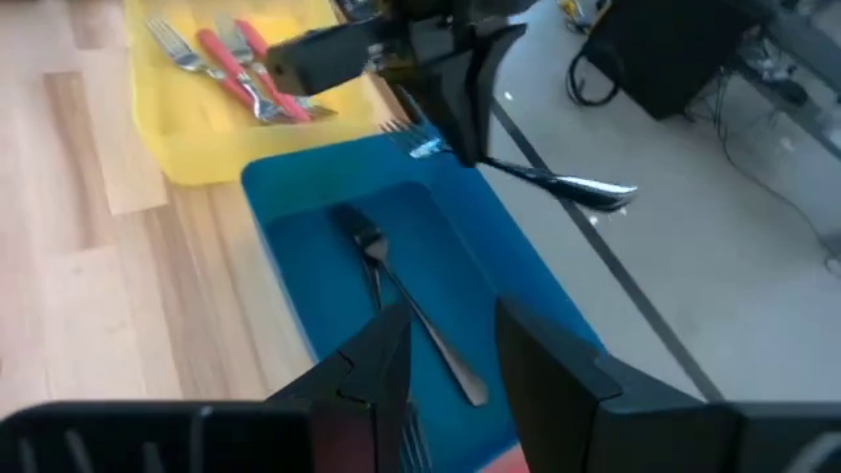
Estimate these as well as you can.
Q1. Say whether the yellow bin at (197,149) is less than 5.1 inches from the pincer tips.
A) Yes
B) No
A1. B) No

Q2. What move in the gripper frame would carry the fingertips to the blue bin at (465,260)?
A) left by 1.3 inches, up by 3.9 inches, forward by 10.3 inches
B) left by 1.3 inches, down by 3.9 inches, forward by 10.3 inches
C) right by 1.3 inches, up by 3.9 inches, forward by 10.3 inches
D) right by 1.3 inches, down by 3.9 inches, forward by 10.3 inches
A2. D) right by 1.3 inches, down by 3.9 inches, forward by 10.3 inches

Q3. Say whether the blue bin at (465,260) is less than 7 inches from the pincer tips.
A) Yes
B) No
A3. B) No

